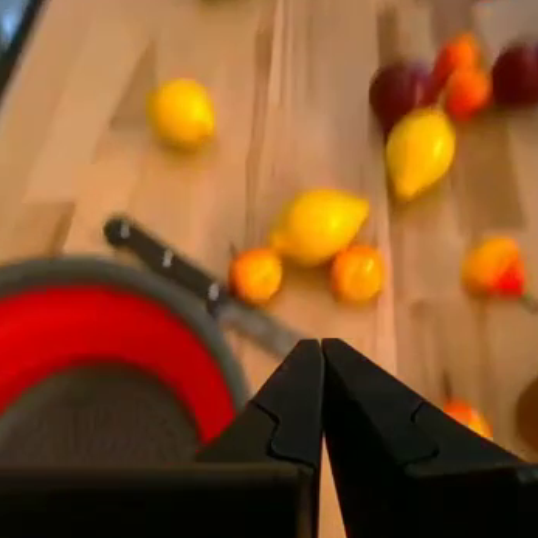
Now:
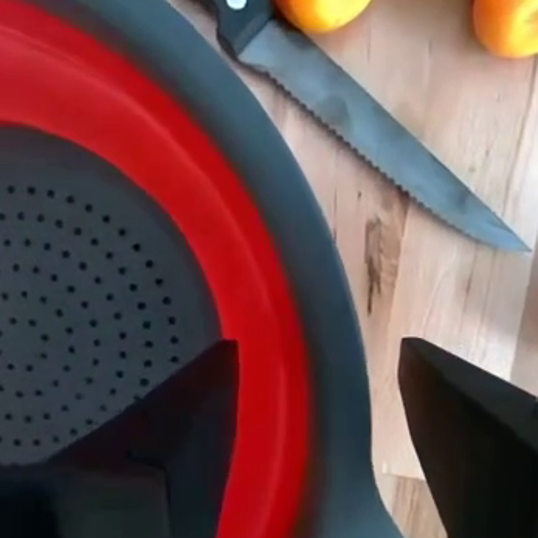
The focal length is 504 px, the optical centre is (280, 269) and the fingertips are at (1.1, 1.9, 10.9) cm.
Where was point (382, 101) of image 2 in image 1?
[295, 332]
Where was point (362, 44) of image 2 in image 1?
[281, 308]
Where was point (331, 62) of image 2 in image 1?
[264, 315]
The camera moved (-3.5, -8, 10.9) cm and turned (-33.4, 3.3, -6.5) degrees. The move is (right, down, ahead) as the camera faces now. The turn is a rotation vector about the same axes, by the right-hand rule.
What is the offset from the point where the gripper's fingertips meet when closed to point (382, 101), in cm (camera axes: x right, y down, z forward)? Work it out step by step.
In image 1: (295, 332)
Lens distortion: small
Corrected for the turn = (295, 332) rotated by (33.4, -3.3, 6.5) degrees = (276, 21)
Disparity in x = 276 - 382 = -106 px
Pixels from centre = 276 - 280 = -4 px
Depth = (focal length × move right - pixels from centre × move ahead) / disparity = (504 × (-3.5) - (-4) × 10.9) / (-106) = (-1764 - (-43.6)) / (-106) = -1720.4 / (-106) = 16.2 cm
Right of the camera = (x - centre x) × depth / focal length = (382 - 280) × 16.2 / 504 = 3.3 cm
Down from the camera = (y - centre y) × depth / focal length = (101 - 269) × 16.2 / 504 = -5.4 cm
Offset = (right, down, depth) - fingertips = (3.3, -5.4, 16.2) - (1.1, 1.9, 10.9) = (2.2, -7.3, 5.3) cm
Between the fingers? no
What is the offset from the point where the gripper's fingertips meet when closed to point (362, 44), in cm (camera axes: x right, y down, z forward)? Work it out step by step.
In image 1: (281, 308)
Lens distortion: small
Corrected for the turn = (281, 308) rotated by (33.4, -3.3, 6.5) degrees = (263, -12)
Disparity in x = 263 - 362 = -99 px
Pixels from centre = 263 - 280 = -17 px
Depth = (focal length × move right - pixels from centre × move ahead) / disparity = (504 × (-3.5) - (-17) × 10.9) / (-99) = (-1764 - (-185.3)) / (-99) = -1578.7 / (-99) = 15.9 cm
Right of the camera = (x - centre x) × depth / focal length = (362 - 280) × 15.9 / 504 = 2.6 cm
Down from the camera = (y - centre y) × depth / focal length = (44 - 269) × 15.9 / 504 = -7.1 cm
Offset = (right, down, depth) - fingertips = (2.6, -7.1, 15.9) - (1.1, 1.9, 10.9) = (1.5, -9.0, 5.0) cm
Between the fingers? no
